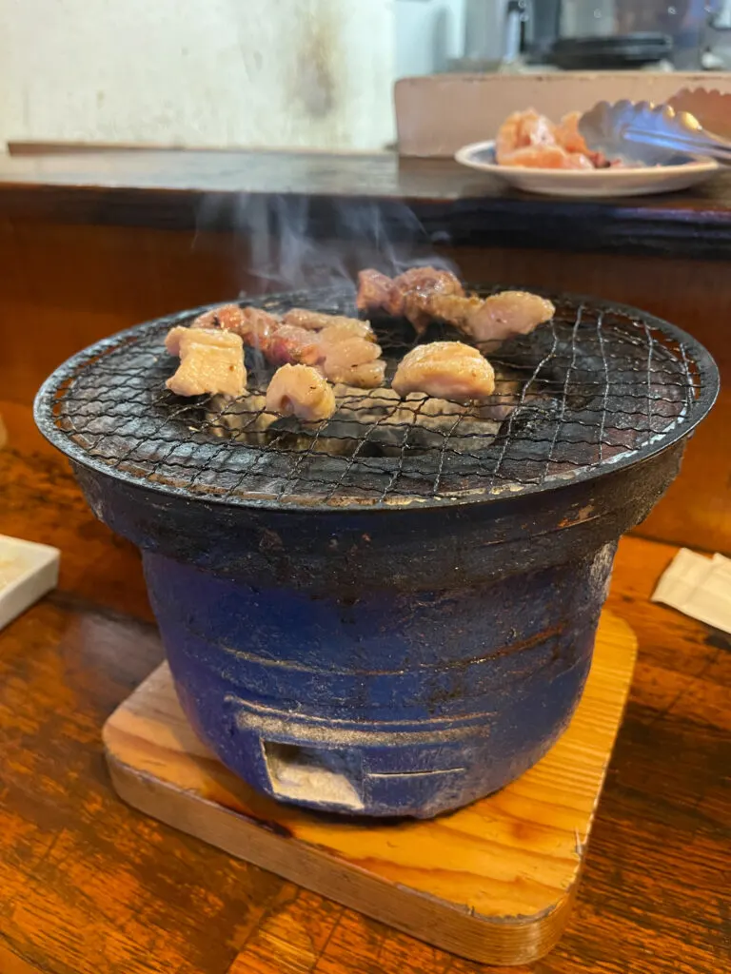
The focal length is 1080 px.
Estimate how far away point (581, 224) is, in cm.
64.0
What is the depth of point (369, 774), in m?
0.479
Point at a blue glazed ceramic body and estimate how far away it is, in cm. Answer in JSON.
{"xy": [381, 635], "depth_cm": 43.4}
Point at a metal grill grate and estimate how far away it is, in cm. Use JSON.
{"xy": [382, 435], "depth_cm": 49.0}
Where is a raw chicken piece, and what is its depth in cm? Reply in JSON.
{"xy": [489, 313], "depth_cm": 51.6}
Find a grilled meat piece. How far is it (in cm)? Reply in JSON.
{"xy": [306, 341], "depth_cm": 50.3}
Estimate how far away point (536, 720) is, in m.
0.490
